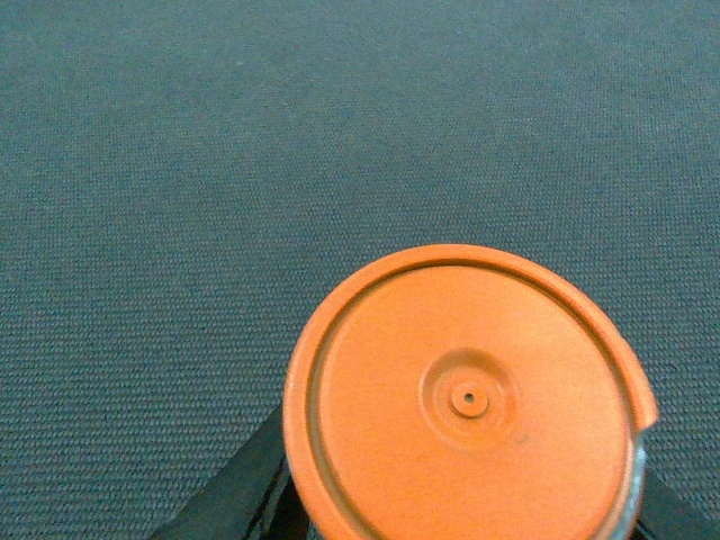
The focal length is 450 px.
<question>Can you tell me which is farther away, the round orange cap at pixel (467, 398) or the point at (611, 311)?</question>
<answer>The point at (611, 311)</answer>
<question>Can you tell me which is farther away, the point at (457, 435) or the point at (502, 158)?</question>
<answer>The point at (502, 158)</answer>
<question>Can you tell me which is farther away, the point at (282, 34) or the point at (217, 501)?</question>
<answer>The point at (282, 34)</answer>
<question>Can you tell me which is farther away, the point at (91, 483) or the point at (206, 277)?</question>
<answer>The point at (206, 277)</answer>
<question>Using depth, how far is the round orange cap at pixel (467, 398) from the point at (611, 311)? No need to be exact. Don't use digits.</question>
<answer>Eleven centimetres</answer>
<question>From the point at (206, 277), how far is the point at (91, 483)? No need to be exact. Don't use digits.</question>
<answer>Seven centimetres</answer>
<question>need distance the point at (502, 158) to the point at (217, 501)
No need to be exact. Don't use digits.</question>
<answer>Seventeen centimetres</answer>
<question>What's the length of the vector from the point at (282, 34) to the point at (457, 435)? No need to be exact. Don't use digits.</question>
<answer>Twenty-six centimetres</answer>
